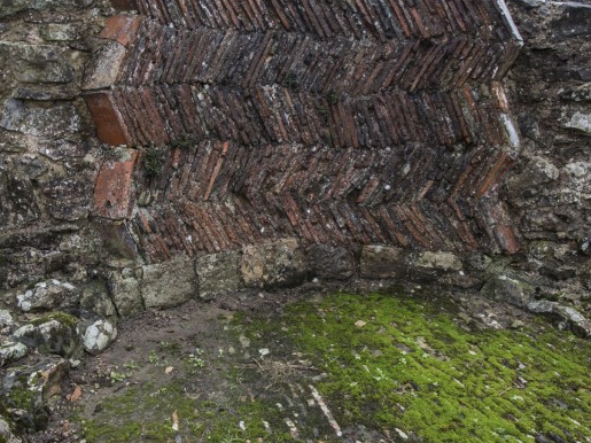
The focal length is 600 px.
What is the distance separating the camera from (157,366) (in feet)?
11.4

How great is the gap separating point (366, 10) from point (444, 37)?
59 centimetres

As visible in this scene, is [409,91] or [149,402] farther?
[409,91]

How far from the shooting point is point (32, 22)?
369cm

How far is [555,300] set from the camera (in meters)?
4.36

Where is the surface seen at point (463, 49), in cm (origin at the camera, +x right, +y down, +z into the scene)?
(118, -121, 437)

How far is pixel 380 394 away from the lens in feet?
10.7

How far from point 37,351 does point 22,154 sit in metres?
1.28

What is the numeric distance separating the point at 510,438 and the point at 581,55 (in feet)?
9.50

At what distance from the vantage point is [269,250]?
4.36m

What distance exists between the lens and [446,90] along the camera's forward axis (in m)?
4.42

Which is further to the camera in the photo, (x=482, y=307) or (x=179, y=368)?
(x=482, y=307)

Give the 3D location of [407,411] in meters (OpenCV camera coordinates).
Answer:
(0.59, 1.00, 3.14)

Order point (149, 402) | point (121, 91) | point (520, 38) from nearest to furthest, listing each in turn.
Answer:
point (149, 402) → point (121, 91) → point (520, 38)

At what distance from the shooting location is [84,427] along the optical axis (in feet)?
9.49

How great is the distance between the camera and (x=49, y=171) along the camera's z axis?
12.4ft

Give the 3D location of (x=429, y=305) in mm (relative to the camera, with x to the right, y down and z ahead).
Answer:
(958, 607, 4302)

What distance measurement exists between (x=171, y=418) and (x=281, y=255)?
170 centimetres

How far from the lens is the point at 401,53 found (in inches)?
174

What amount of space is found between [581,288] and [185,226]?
2.88 meters

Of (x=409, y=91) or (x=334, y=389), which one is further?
(x=409, y=91)

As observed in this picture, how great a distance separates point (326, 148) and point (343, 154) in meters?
0.14

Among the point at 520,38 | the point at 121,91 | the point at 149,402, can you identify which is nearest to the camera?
the point at 149,402
